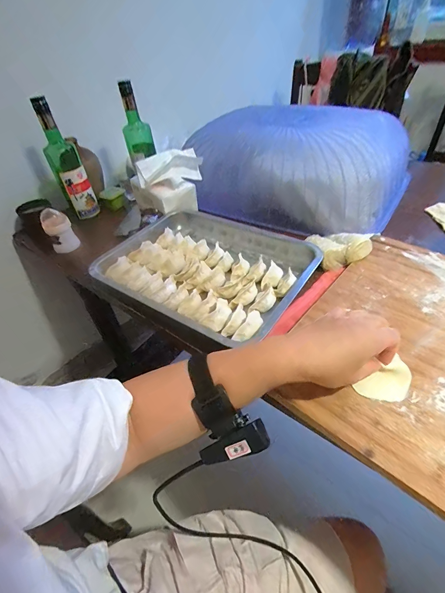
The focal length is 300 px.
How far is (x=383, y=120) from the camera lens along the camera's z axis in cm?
68.4

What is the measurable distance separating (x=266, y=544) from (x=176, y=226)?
1.952 ft

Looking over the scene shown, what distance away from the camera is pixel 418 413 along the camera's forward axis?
0.324m

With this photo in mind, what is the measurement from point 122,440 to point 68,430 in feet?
0.183

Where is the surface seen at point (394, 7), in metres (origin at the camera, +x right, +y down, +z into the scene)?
(0.826, -1.389, 1.436)

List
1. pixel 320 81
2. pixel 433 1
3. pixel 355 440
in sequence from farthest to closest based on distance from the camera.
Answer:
pixel 433 1
pixel 320 81
pixel 355 440

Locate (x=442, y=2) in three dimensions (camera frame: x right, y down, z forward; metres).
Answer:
(0.967, -1.293, 1.317)

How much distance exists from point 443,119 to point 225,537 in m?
1.783

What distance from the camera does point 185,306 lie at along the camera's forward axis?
0.474 metres

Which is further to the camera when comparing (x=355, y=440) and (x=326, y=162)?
(x=326, y=162)

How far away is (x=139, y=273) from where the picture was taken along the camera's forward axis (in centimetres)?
54.8

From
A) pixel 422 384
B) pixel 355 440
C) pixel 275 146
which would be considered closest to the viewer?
pixel 355 440

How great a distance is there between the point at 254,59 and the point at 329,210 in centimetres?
134.9

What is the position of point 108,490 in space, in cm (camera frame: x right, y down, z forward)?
(-36.1, 61.4, 94.7)

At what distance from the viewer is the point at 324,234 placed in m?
0.599

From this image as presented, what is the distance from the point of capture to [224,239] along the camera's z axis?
66.2cm

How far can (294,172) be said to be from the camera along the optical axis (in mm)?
567

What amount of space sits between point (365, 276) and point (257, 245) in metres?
0.219

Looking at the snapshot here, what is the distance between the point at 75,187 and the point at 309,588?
0.854 metres

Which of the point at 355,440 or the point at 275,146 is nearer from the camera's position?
the point at 355,440

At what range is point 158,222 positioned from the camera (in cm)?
65.6

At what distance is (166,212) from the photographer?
687 mm

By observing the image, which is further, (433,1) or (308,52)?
(308,52)
